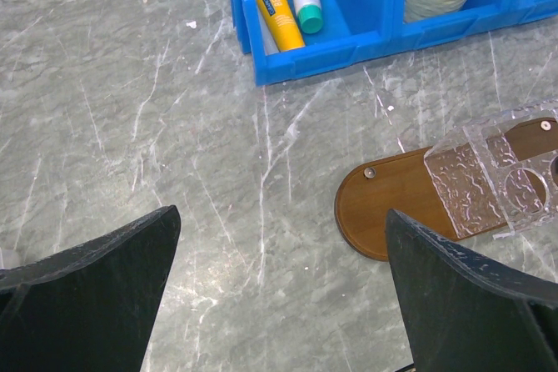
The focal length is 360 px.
Would the gripper still be short of the yellow tube @ (277,27) after advancing 0.6 meters in the direction it points?
Options: No | Yes
No
how far to the white tube @ (312,7) from the fingertips
Options: 0.343 meters | 0.602 meters | 0.111 meters | 0.196 meters
0.343 meters
which way to nudge the arm for the blue three-compartment bin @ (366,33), left or right
Options: left | right
right
left or right for the yellow tube @ (277,27)
Options: left | right
left
After going 0.6 meters forward, am I still short of the blue three-compartment bin?
Options: No | Yes
No
